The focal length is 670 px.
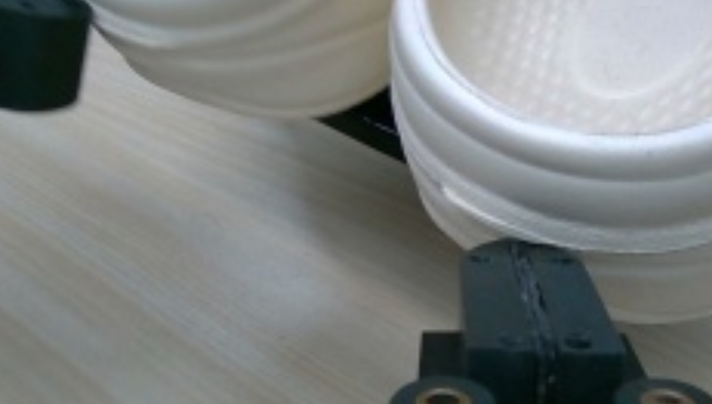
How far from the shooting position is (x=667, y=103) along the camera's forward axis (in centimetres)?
12.5

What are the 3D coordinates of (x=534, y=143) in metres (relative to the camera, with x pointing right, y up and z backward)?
(0.025, 0.008, -0.094)

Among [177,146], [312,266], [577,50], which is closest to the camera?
[577,50]

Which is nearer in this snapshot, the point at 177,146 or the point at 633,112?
the point at 633,112

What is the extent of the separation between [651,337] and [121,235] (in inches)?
7.85

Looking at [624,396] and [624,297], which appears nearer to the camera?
[624,396]

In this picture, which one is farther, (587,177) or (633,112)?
(633,112)

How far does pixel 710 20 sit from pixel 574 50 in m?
0.029

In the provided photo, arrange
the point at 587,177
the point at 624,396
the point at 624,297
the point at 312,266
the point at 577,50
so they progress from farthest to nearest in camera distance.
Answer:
the point at 312,266
the point at 577,50
the point at 624,297
the point at 587,177
the point at 624,396

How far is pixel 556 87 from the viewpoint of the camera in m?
0.141

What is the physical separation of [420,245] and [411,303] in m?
0.027

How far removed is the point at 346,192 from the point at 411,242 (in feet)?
0.124

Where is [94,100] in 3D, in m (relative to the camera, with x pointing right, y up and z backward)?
(-0.119, 0.046, -0.337)

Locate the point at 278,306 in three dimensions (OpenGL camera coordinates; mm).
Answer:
(-26, -37, -239)

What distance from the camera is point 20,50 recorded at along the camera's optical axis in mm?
143

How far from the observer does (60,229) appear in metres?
0.278

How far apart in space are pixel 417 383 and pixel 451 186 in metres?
0.051

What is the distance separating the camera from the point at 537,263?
9.4 centimetres

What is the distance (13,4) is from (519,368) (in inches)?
4.71

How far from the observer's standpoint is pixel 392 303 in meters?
0.235

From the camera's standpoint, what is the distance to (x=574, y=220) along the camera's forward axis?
0.330 feet

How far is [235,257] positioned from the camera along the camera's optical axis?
0.258m

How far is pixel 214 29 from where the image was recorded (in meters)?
0.151
